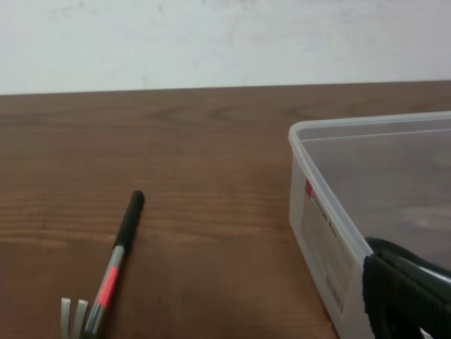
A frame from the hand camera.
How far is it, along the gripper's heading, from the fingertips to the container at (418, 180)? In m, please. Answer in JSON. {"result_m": 0.237}
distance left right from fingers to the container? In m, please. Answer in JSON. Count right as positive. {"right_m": 0.235}
